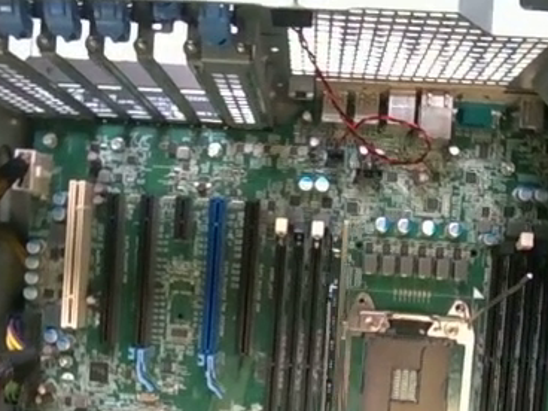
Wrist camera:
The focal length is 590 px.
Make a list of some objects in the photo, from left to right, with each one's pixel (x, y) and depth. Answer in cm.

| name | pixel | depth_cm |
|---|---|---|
| white PCI slot | [81, 192] | 33.8 |
| black RAM slot | [113, 261] | 34.6 |
| black RAM slot | [148, 210] | 34.3 |
| black RAM slot | [182, 222] | 34.2 |
| blue expansion slot | [218, 207] | 34.2 |
| black RAM slot | [252, 210] | 34.1 |

